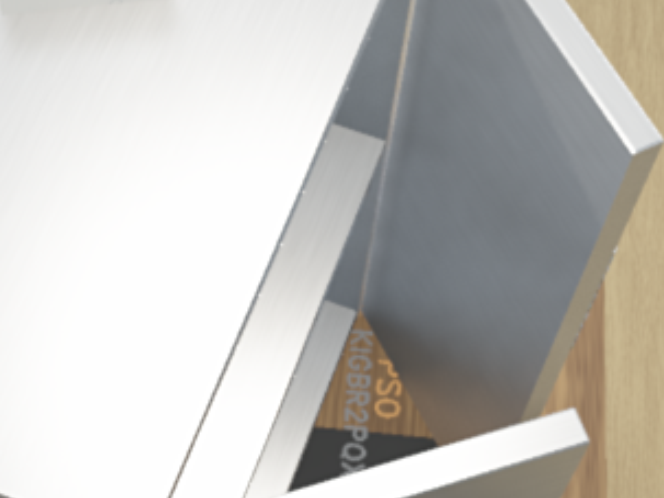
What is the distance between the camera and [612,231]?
721mm

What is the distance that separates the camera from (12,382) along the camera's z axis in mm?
598

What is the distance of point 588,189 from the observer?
0.71 meters

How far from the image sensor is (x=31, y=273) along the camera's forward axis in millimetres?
618

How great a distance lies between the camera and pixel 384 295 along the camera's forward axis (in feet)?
3.42

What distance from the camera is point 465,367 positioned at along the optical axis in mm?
953

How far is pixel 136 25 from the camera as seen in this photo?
2.204ft

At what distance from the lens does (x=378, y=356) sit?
3.594 feet

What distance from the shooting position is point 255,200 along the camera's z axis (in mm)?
638
